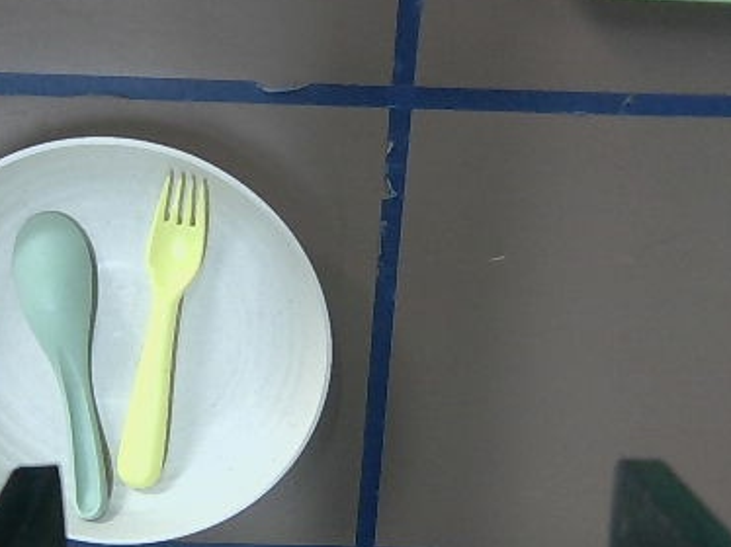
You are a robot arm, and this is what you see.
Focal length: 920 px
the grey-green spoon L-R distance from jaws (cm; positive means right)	-11
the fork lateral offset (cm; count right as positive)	-7
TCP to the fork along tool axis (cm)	26
